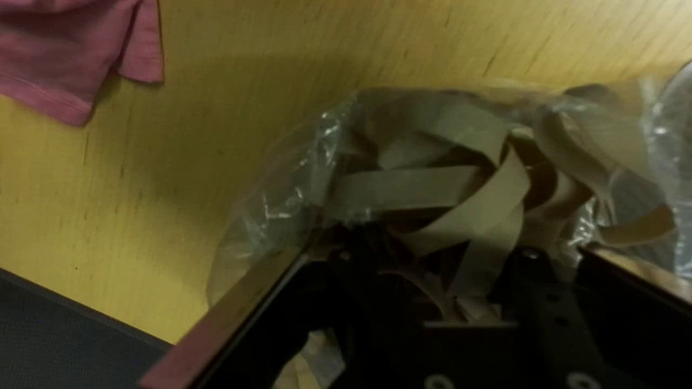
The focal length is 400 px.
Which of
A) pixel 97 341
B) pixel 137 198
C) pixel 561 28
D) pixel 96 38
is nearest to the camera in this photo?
pixel 561 28

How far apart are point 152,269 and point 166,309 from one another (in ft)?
0.146

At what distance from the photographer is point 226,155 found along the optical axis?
28.2 centimetres

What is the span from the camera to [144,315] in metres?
0.371

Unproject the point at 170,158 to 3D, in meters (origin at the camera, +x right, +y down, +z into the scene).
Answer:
(-0.128, -0.027, 0.292)

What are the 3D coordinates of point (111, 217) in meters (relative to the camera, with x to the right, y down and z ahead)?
(-0.192, 0.019, 0.327)

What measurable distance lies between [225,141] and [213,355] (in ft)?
0.707

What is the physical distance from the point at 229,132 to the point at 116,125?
0.088 m

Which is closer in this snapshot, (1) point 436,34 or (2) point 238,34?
(1) point 436,34

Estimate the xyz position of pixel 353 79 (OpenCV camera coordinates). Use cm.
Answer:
(0.5, -7.1, 24.3)

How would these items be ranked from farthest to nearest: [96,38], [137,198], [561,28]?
1. [137,198]
2. [96,38]
3. [561,28]

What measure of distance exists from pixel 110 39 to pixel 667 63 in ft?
1.045

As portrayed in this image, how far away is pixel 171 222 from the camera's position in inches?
12.49

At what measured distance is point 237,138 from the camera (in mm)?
275

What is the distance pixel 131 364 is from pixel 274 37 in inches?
13.95

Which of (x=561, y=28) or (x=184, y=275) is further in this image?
(x=184, y=275)

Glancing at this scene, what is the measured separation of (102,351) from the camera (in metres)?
0.397

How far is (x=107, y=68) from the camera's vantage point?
0.262 metres

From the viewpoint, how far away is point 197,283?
34.0 centimetres

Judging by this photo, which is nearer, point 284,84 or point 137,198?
point 284,84

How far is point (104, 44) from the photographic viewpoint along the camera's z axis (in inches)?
9.74

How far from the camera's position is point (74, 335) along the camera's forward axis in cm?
39.4

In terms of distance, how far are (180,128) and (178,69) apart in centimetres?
4.1
